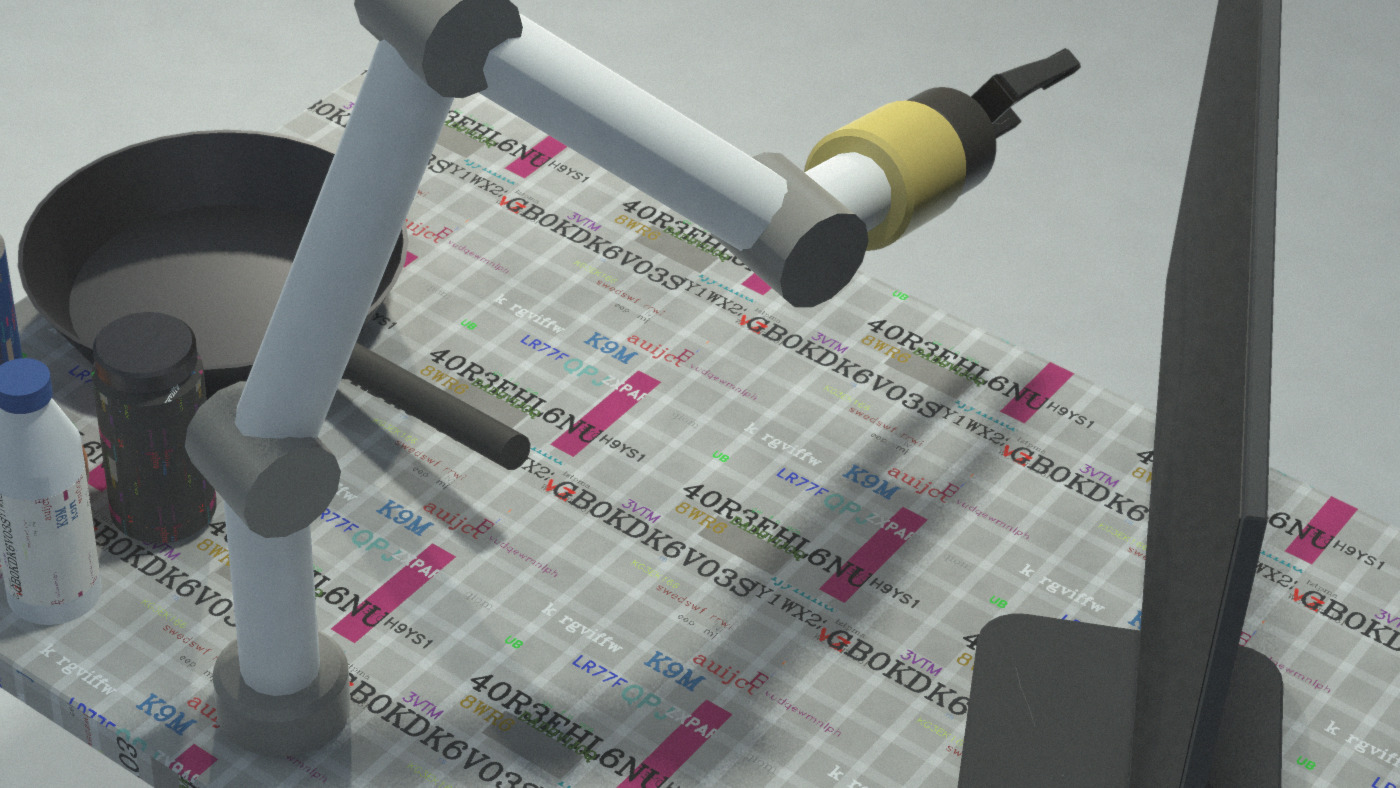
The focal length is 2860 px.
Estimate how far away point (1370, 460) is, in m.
2.715
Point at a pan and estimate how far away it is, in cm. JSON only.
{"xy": [212, 261], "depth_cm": 183.0}
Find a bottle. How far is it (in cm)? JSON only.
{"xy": [43, 502], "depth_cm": 153.1}
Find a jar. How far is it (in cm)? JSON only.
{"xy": [150, 426], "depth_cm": 157.5}
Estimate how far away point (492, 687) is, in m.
1.568
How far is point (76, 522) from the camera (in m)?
1.555
